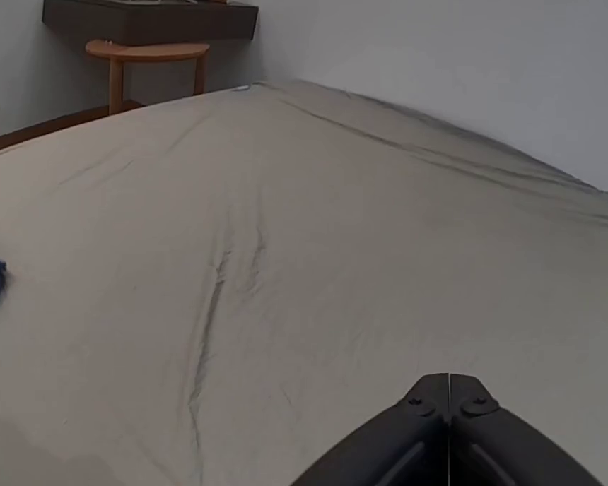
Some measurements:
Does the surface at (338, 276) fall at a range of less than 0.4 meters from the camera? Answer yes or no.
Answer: no
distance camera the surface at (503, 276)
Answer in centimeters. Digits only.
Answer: 59.4
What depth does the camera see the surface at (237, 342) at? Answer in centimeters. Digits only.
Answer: 45.3
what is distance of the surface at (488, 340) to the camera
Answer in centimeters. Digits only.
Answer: 47.6
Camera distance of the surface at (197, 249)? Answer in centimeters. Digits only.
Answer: 58.2
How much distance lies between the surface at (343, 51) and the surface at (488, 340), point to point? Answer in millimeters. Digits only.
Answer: 1216
